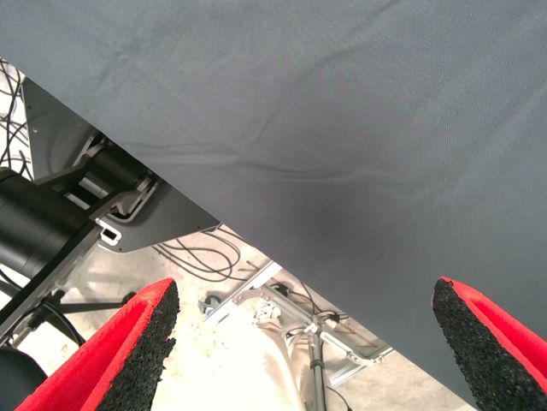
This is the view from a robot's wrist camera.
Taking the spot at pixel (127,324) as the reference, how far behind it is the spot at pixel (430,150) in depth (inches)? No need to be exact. It's 7 inches farther away.
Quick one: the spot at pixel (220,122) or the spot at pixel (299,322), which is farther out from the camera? The spot at pixel (299,322) sits farther back.
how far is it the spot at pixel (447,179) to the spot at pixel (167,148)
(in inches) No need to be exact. 9 inches
